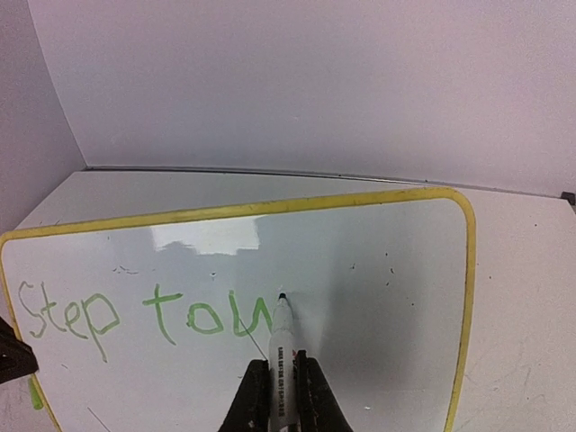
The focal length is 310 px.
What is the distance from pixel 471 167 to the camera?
45.9 cm

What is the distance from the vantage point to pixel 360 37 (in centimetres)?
38.7

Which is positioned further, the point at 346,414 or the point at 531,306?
the point at 531,306

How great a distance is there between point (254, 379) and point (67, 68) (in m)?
0.797

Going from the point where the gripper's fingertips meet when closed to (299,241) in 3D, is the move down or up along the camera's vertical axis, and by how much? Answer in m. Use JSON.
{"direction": "up", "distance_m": 0.039}

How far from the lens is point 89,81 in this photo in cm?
56.8

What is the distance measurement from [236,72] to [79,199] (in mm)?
434

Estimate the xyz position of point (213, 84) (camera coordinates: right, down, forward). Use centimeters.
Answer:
(-11.7, -23.0, 50.4)

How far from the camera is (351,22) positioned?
37.6 centimetres

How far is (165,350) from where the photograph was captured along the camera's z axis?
0.150 metres

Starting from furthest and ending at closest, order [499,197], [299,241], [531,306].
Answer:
1. [499,197]
2. [531,306]
3. [299,241]

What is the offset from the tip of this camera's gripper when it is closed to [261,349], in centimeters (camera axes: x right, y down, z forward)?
(-1.2, 1.8, 5.5)

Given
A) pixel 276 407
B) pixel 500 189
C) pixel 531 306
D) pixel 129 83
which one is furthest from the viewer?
pixel 129 83

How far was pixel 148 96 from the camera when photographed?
1.830ft

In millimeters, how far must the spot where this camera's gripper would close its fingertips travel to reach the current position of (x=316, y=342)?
58

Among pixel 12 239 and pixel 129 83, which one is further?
pixel 129 83

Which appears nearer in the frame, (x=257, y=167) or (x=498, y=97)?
(x=498, y=97)

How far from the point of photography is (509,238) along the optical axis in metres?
0.347

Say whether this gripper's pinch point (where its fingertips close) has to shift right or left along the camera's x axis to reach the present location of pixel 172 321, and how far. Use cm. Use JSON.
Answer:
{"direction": "left", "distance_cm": 5.8}

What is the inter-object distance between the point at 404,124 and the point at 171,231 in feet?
1.405

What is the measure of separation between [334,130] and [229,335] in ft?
1.389

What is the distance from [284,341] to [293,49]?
1.442 feet

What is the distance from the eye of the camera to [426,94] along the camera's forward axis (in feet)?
1.349

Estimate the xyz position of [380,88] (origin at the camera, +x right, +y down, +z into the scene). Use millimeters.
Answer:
(152, -192, 429)

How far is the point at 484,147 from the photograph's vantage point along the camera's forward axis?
0.428 meters

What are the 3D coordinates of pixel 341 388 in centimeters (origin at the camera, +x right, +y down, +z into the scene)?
(3.4, 9.6, 15.2)

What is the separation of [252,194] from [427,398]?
0.402 meters
